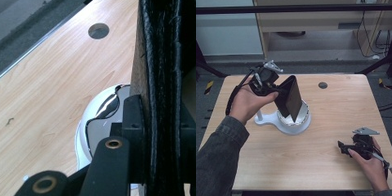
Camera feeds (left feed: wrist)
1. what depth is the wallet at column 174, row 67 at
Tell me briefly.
About 7.5 cm from the camera.
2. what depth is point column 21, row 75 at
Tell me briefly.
About 46.5 cm from the camera.
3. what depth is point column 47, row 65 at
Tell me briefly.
About 46.4 cm from the camera.
